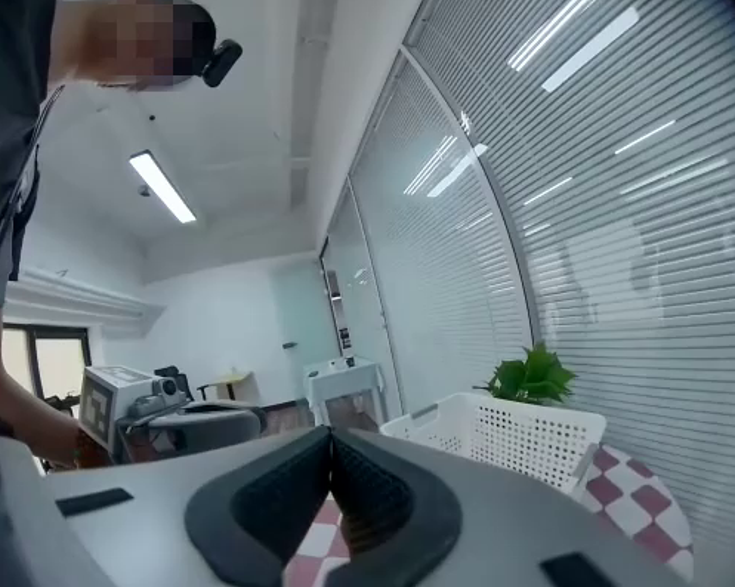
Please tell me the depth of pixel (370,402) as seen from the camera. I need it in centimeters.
224.6
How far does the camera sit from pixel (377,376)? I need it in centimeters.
192.0
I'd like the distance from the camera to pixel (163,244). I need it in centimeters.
281.8
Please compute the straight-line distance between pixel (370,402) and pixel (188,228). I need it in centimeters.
386.9
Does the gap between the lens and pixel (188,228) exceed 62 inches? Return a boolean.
true
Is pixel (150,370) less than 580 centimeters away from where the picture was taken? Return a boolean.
true
